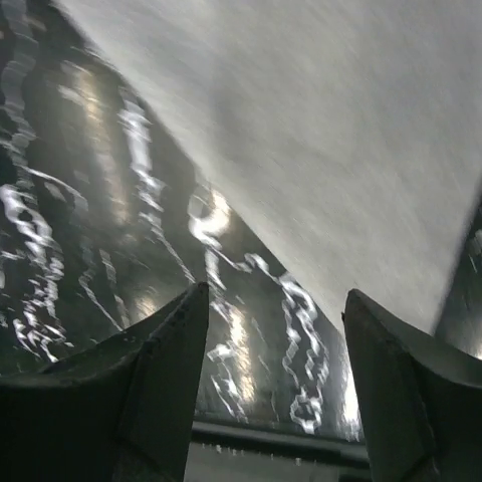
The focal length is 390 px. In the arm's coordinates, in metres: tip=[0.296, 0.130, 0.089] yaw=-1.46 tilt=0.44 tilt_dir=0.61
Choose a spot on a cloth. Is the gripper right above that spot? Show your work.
Cloth: pixel (343, 119)
Going straight down, the gripper lands at: (303, 217)
Gap right in the image ~ 0.018 m
Gap up in the image ~ 0.052 m
Image right, in the arm's axes = (cos(yaw), sin(yaw)) = (cos(-1.46), sin(-1.46)) = (0.111, -0.994)
Image up, in the arm's axes = (-sin(yaw), cos(yaw)) = (0.994, 0.111)
Move = gap right * image right + gap up * image up = 0.018 * (0.111, -0.994) + 0.052 * (0.994, 0.111) = (0.054, -0.012) m
Goal = tip + move = (0.296, 0.130) + (0.054, -0.012) = (0.350, 0.118) m
Distance to move = sqrt(0.054**2 + (-0.012)**2) = 0.055 m
Lined up (within 0.02 m)? 0.055 >= 0.02, so no
